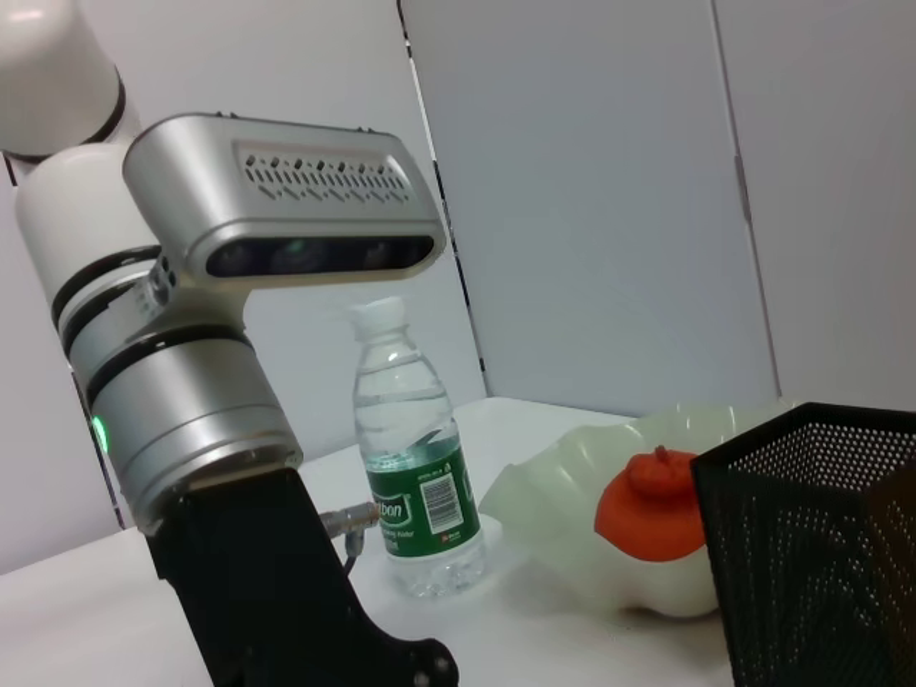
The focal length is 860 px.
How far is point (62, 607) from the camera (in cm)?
64.4
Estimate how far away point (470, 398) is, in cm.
98.8
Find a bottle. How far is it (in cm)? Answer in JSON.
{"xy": [408, 437], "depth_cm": 50.1}
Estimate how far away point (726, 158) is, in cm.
62.0
